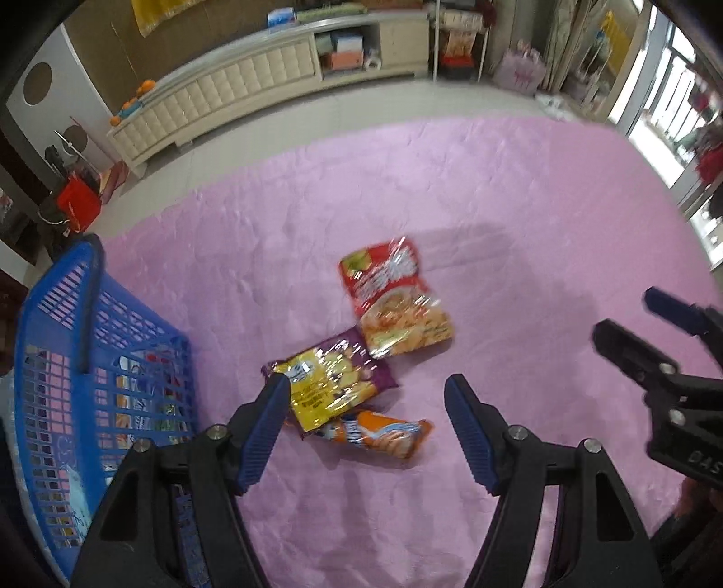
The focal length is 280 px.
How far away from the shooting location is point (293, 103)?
974 millimetres

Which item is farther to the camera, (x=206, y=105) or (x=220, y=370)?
(x=206, y=105)

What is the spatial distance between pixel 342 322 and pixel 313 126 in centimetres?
99.7

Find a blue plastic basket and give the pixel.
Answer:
(91, 362)

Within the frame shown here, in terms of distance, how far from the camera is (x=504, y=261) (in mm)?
194

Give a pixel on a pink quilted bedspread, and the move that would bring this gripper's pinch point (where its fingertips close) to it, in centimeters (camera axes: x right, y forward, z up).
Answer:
(497, 204), offset (11.8, 8.5, 12.3)

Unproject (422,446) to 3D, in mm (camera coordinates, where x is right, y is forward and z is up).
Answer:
(35, 152, -87)

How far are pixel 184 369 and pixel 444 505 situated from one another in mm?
205

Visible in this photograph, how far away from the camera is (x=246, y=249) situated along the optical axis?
0.709 ft

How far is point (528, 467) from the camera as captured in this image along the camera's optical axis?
5.4cm

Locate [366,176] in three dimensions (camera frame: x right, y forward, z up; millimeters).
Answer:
(1, 235, 115)

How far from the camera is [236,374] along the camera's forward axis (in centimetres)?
17.9

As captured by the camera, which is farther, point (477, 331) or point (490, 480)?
point (477, 331)

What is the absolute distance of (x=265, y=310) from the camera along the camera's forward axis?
0.640 feet

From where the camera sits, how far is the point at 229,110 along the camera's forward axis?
880mm

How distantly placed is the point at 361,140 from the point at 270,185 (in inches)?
4.14

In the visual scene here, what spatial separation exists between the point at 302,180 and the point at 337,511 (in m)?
0.268

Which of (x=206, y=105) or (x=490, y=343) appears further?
(x=206, y=105)

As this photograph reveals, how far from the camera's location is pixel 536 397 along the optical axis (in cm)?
15.5
